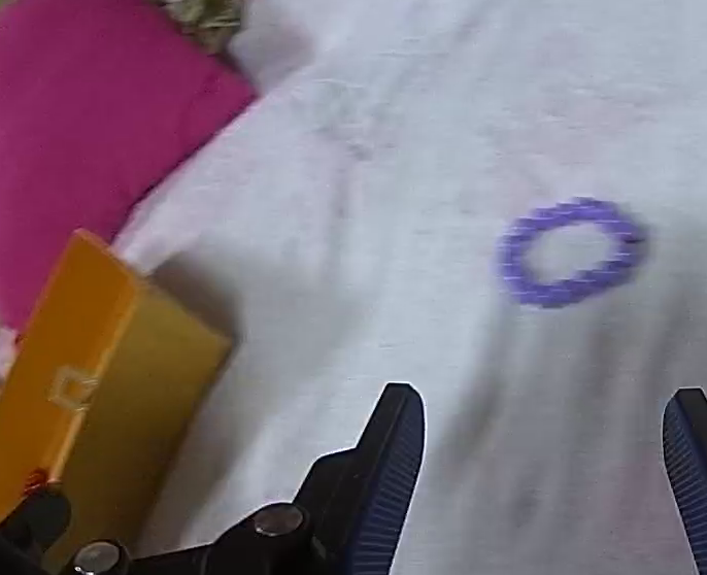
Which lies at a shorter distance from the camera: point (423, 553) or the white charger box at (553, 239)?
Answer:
I don't see the white charger box anywhere in the frame.
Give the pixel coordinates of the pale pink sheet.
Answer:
(631, 24)
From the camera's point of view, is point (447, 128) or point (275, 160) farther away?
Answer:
point (275, 160)
